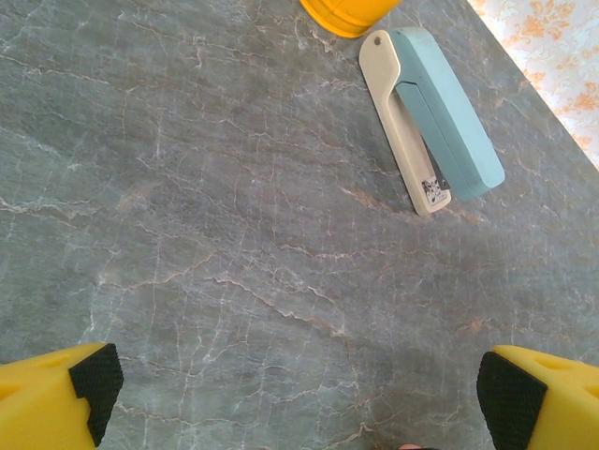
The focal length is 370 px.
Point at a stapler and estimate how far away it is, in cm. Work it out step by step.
Location: (442, 147)
Endpoints: (395, 29), (463, 199)
Apparent size = sqrt((463 - 395)^2 + (199 - 29)^2) = 183 px
Physical size: about 13.7 cm
Distance = focal length * physical size / apparent size = 370 * 13.7 / 183 = 27.7 cm
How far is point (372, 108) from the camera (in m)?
0.307
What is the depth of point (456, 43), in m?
0.395
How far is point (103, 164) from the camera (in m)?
0.191
